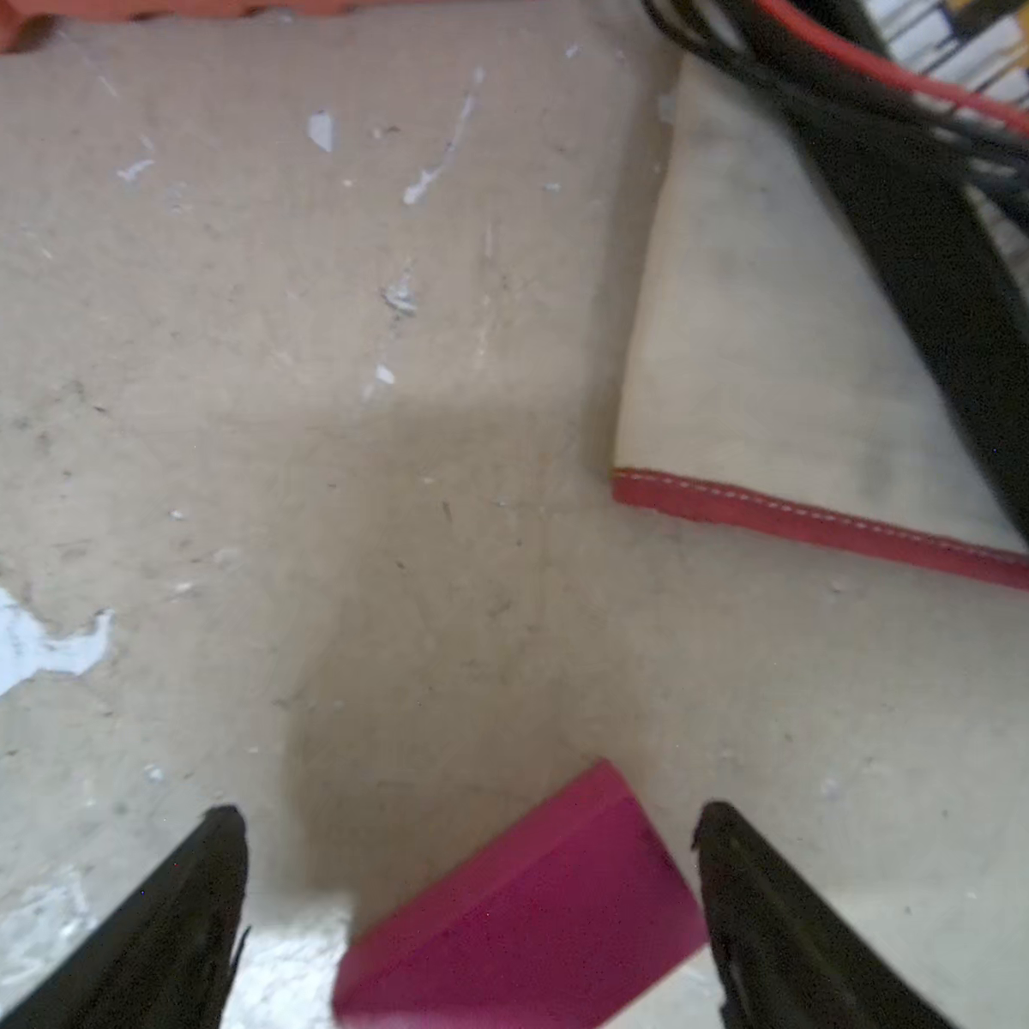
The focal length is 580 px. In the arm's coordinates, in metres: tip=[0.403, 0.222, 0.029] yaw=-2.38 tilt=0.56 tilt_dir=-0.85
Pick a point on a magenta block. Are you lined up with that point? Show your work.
Magenta block: at (520, 899)
Where the gripper would land: (459, 801)
Offset right in the picture ≈ 0.010 m
Offset up in the picture ≈ -0.010 m
Picture right, in the arm's axes = (cos(yaw), sin(yaw)) = (cos(-2.38), sin(-2.38)) = (-0.724, -0.690)
Picture up, in the arm's axes = (-sin(yaw), cos(yaw)) = (0.690, -0.724)
Move = offset right × picture right + offset up × picture up = 0.010 × (-0.724, -0.690) + (-0.010) × (0.690, -0.724) = (-0.014, 0.000) m
Goal = tip + move = (0.403, 0.222) + (-0.014, 0.000) = (0.389, 0.222) m
Length of the move = √((-0.014)² + 0.000²) = 0.014 m
Lined up (within 0.02 m)? 0.014 < 0.02, so yes
